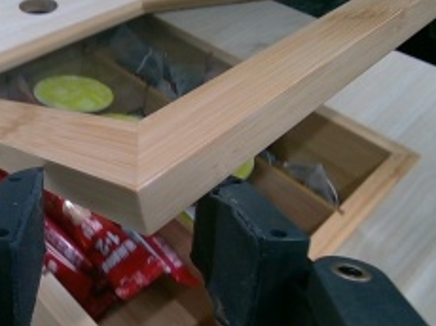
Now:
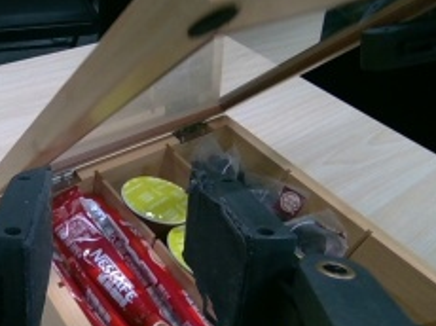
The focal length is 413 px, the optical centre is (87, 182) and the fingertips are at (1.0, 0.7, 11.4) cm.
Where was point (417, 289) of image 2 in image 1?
[344, 146]
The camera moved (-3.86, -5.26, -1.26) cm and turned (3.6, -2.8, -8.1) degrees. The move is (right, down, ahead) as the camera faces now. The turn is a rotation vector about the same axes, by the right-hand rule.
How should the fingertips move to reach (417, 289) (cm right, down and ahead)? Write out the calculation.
Same point in image 1: (344, 146)
Lens distortion: small
Without the rotation = (344, 146) rotated by (-3.6, 2.8, 8.1) degrees = (373, 210)
Shift in y = 210 - 289 = -79 px
Pixels from centre = 210 - 182 = 28 px
Depth = (focal length · move down - pixels from centre · move ahead) / shift = (413 · (-5.26) - 28 · (-1.26)) / (-79) = (-2172.38 - (-35.28)) / (-79) = -2137.1 / (-79) = 27.1 cm
Right of the camera ≈ 22.0 cm
Down from the camera ≈ 7.1 cm
Offset = (right, down, depth) - fingertips = (22.0, 7.1, 27.1) - (1.0, 0.7, 11.4) = (21.0, 6.4, 15.7) cm
Between the fingers? no
